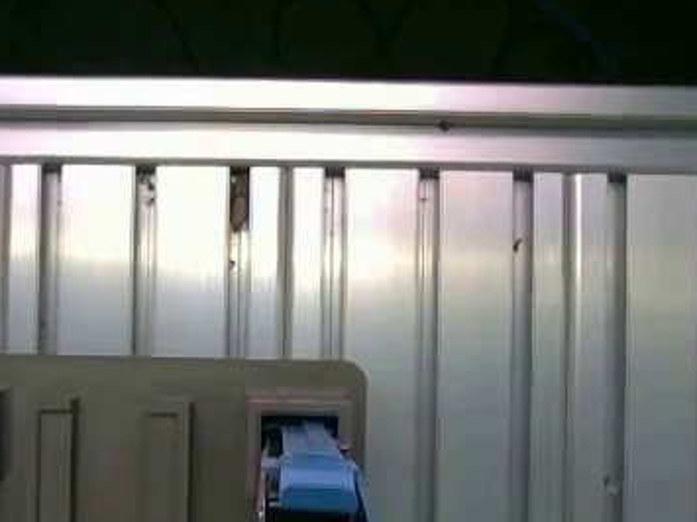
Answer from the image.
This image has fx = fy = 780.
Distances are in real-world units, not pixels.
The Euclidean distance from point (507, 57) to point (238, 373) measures 0.992 meters.
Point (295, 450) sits 0.200 meters from the camera.
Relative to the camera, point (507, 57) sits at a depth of 1.202 meters.
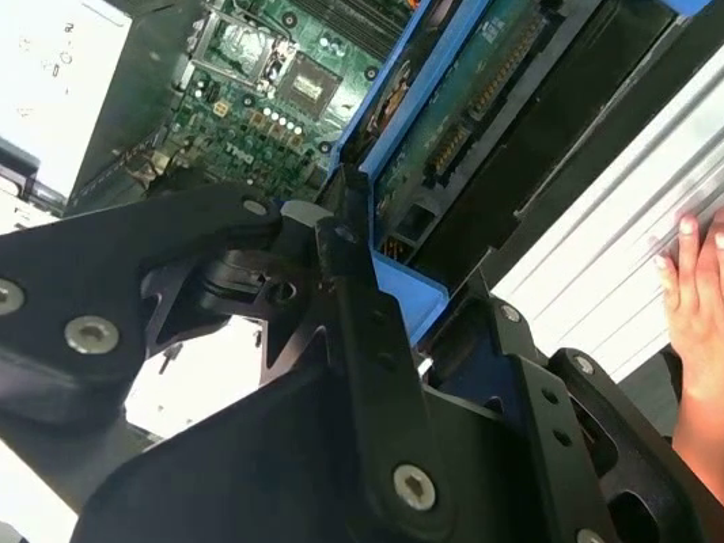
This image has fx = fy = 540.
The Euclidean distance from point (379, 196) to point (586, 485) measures 0.092 meters.
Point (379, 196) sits 0.151 meters from the camera.
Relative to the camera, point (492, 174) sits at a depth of 0.123 meters.
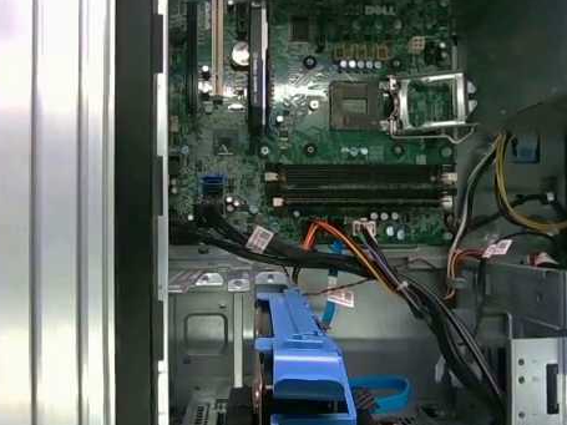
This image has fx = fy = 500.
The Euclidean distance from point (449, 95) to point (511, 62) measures 0.079 meters.
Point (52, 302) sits 0.418 meters from the camera.
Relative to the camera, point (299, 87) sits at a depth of 0.426 meters.
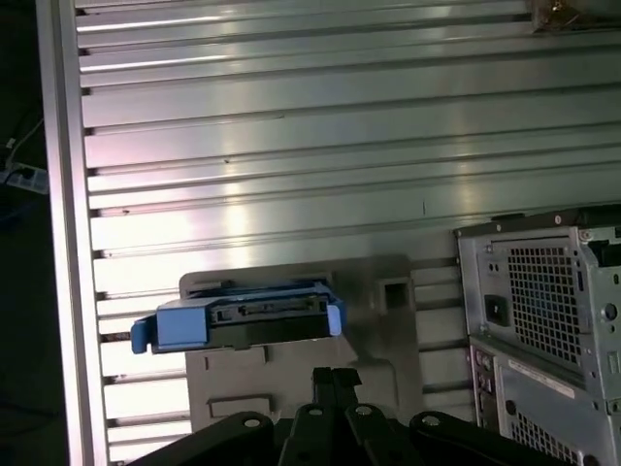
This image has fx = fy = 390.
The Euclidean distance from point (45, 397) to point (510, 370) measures 1.350 meters.
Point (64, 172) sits 0.368 meters from the camera.
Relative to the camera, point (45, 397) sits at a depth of 1.160 meters.
